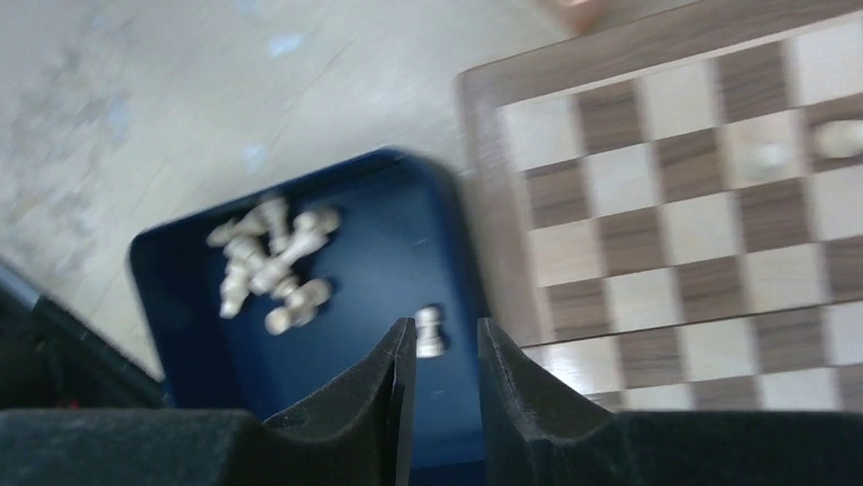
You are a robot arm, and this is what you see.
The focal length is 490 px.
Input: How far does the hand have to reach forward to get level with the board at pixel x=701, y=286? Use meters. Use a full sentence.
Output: Along where the gripper points, the separation between its tips and the board at pixel x=701, y=286 is 0.057 meters.
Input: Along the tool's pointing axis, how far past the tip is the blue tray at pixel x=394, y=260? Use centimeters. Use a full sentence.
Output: The forward offset of the blue tray at pixel x=394, y=260 from the gripper's fingertips along the tool axis is 10.6 centimeters.
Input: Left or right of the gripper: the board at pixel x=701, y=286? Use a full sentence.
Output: To reach the board at pixel x=701, y=286, the hand has to go right.
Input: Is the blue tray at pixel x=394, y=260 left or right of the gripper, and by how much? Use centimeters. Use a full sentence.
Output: Compared with the fingertips, the blue tray at pixel x=394, y=260 sits off to the side by 3.2 centimeters left.
